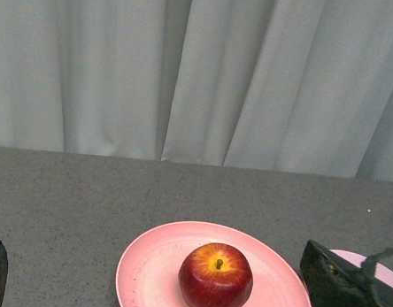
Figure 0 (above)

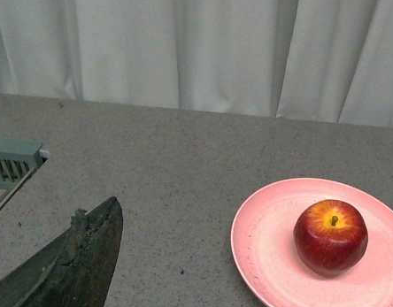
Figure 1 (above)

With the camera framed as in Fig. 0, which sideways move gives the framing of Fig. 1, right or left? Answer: left
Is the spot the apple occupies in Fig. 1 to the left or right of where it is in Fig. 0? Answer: right
